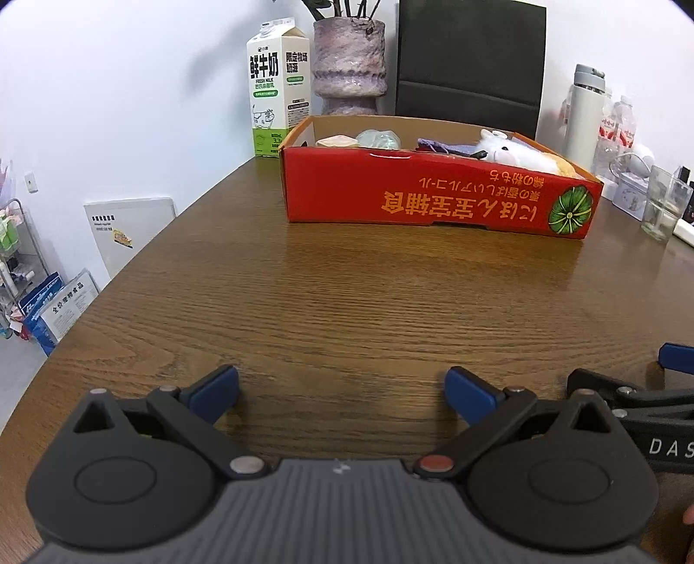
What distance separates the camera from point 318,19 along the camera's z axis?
396mm

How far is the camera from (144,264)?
0.24 metres

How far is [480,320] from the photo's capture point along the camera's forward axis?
189 millimetres

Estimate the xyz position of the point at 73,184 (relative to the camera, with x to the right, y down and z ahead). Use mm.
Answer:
(-909, -354, 763)

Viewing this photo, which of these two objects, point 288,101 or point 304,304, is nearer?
point 304,304

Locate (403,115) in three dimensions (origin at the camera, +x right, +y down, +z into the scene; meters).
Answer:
(0.099, -0.289, 0.477)

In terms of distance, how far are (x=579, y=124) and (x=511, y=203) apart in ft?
1.13

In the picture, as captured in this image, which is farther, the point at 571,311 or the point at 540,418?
the point at 571,311

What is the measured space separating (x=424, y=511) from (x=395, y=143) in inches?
14.86

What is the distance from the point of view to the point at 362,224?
28.3 centimetres

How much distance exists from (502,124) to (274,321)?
50.3 cm

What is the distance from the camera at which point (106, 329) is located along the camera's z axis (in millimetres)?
178

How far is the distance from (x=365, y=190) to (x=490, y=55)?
38.9 centimetres

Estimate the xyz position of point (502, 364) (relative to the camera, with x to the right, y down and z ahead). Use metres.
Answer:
(0.088, 0.041, 0.162)

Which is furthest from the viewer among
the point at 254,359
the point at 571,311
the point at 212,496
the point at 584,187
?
the point at 584,187

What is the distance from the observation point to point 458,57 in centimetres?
40.0

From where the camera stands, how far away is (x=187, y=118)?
624mm

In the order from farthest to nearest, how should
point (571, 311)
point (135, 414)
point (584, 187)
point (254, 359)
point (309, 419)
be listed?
point (584, 187)
point (571, 311)
point (254, 359)
point (309, 419)
point (135, 414)

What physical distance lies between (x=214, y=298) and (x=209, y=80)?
62.8cm

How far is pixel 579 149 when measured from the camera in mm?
413

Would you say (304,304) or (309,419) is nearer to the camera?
(309,419)

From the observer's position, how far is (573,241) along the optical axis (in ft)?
0.92

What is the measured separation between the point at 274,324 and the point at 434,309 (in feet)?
0.32
